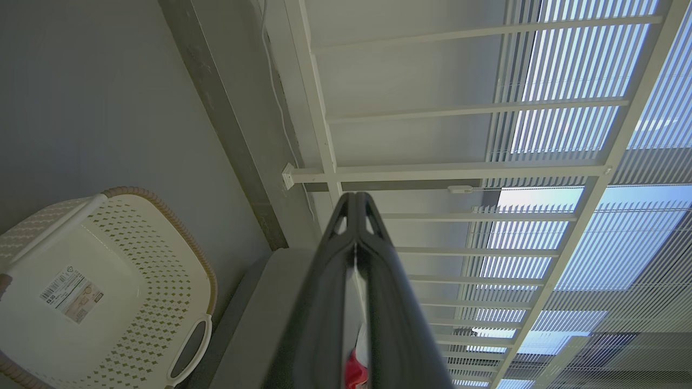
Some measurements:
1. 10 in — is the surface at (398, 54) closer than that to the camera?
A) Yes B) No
B
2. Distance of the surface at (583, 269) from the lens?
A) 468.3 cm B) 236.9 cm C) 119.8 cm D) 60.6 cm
C
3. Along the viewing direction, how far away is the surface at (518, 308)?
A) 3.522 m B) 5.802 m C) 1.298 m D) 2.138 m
C
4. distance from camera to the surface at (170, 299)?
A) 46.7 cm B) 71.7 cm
A
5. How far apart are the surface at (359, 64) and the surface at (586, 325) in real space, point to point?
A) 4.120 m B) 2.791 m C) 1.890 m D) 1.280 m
C
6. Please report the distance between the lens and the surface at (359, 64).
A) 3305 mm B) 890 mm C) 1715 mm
B
